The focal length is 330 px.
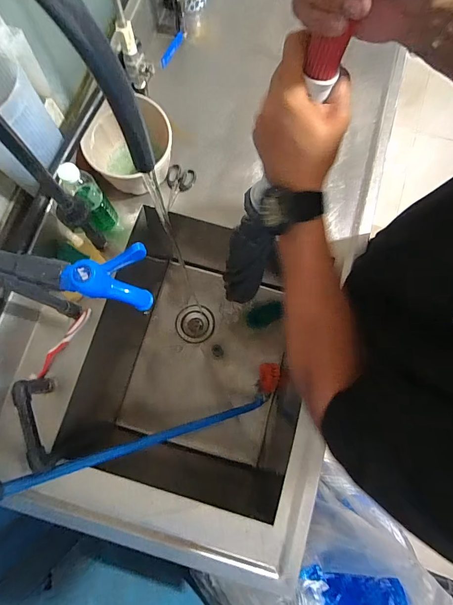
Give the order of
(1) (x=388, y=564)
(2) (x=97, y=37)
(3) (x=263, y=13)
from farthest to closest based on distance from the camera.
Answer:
(3) (x=263, y=13)
(1) (x=388, y=564)
(2) (x=97, y=37)

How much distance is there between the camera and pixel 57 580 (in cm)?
66.9

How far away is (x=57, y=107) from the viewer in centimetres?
66.2

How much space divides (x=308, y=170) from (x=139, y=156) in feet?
0.515

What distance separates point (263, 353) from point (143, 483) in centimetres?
50.7

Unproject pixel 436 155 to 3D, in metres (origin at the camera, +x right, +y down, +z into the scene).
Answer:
(1.076, -0.752, 1.694)

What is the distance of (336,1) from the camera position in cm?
22.4

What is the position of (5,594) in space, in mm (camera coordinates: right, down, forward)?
(-399, 527, 598)

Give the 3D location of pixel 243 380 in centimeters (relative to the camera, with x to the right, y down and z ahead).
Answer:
(5.0, 23.1, 97.8)

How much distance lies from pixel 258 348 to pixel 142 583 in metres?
0.621

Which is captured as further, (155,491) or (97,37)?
(155,491)

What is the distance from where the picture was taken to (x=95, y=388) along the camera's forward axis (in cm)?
90.7

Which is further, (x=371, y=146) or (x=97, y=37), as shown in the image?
(x=371, y=146)

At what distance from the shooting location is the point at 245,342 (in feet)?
3.266

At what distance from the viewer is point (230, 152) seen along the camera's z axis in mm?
732

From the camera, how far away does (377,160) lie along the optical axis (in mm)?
718

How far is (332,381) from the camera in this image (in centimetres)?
32.6

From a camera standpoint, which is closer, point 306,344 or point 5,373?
point 306,344

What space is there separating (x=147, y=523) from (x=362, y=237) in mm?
677

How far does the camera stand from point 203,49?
2.598ft

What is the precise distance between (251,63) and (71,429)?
1.009 metres

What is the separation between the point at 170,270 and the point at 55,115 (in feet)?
1.611

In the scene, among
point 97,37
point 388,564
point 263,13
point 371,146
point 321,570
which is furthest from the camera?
point 263,13
